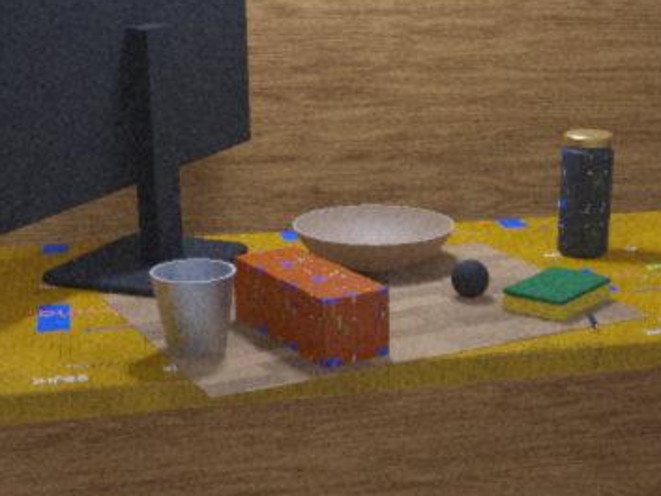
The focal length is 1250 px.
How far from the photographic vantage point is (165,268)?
1227mm

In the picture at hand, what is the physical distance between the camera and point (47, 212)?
1.30 metres

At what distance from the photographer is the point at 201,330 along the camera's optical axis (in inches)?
46.70

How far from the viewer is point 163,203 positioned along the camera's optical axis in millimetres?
1462

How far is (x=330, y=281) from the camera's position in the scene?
3.953 feet

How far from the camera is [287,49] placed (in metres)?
1.76

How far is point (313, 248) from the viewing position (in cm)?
145.8

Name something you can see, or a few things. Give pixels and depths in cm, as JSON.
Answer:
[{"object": "sponge", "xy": [557, 292], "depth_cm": 130.8}, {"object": "box", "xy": [313, 306], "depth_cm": 116.6}, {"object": "monitor", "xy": [107, 49], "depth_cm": 137.7}, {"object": "cup", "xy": [193, 306], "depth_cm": 117.5}]

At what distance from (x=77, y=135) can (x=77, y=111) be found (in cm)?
2.5

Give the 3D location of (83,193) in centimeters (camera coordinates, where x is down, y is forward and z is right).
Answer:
(-5.7, 135.6, -26.2)

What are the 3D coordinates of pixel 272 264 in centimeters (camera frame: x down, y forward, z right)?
(1.7, 126.4, -5.8)

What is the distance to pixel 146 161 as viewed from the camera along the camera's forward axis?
56.63 inches
